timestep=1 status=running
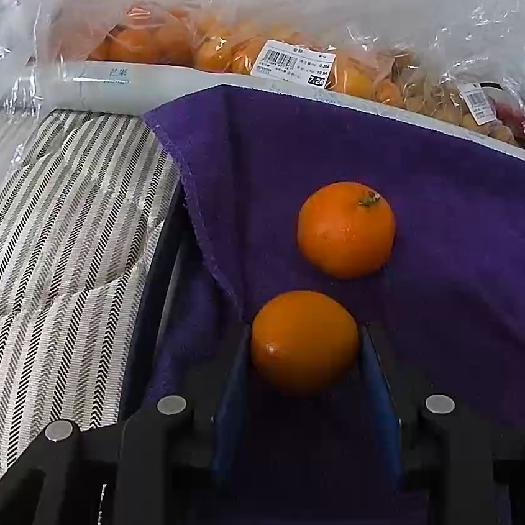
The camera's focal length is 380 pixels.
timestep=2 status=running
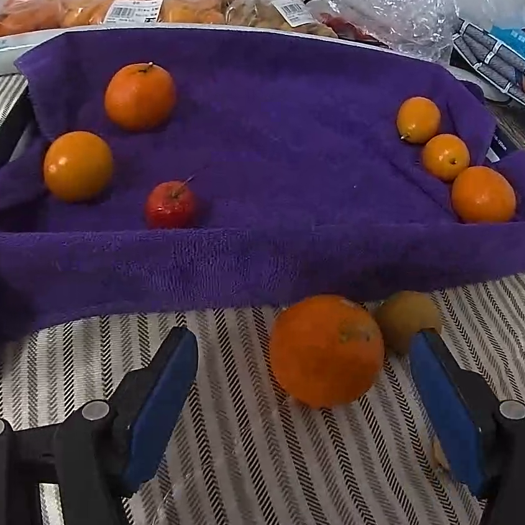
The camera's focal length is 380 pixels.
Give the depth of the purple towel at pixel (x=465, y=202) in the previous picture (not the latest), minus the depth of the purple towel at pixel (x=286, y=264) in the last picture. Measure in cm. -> 8.5 cm
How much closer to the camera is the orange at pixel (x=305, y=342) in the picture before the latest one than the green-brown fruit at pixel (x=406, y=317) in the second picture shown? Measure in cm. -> 4.3 cm
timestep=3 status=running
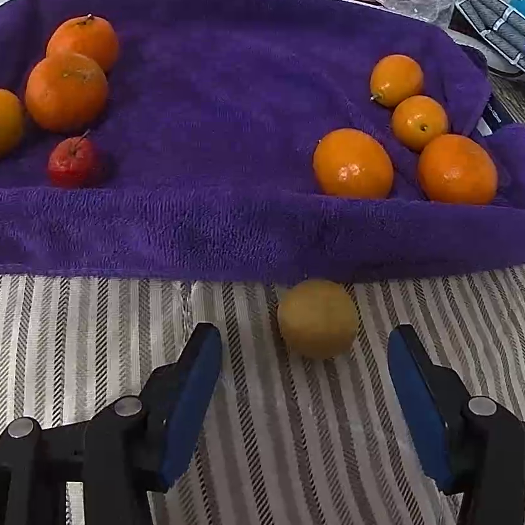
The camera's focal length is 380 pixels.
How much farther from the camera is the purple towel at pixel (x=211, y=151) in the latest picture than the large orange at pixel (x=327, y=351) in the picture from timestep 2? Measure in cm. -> 5.0 cm
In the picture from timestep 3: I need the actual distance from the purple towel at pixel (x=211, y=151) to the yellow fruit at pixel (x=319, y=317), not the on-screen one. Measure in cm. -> 9.4 cm
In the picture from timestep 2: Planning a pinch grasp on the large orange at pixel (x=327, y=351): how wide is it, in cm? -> 4.0 cm
